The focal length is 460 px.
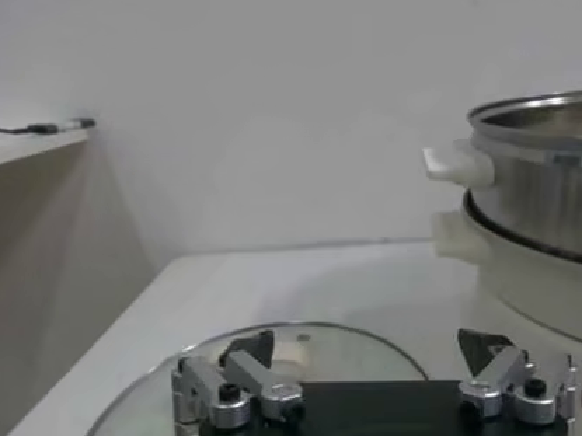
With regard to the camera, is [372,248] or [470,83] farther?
[372,248]

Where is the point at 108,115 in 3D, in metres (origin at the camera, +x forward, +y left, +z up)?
(0.698, 0.259, 0.146)

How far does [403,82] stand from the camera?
0.622 meters

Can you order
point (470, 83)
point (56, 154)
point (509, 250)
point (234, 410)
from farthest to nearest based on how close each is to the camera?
point (56, 154) → point (470, 83) → point (509, 250) → point (234, 410)

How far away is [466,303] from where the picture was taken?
502 mm

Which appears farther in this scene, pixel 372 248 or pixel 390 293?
pixel 372 248

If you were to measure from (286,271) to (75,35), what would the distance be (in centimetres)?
43.2

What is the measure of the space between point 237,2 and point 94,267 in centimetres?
46.6

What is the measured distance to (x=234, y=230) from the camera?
0.730m

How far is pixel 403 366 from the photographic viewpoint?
408 mm

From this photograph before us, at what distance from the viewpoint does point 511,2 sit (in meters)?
0.571

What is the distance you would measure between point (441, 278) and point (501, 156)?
0.301 m

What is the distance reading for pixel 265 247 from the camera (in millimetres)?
732

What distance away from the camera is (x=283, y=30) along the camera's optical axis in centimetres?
62.4

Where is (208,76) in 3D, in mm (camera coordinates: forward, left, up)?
(659, 112, 195)

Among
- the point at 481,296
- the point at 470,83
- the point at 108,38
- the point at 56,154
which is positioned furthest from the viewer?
the point at 56,154

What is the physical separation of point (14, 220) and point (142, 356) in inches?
16.17

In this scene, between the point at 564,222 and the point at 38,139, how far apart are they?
598 millimetres

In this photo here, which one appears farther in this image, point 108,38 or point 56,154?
point 56,154

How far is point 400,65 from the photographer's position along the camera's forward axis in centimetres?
61.5

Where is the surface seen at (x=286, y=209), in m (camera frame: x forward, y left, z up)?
(0.707, 0.004, 0.012)

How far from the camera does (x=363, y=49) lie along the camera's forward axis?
616 millimetres

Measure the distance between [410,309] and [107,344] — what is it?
340 millimetres
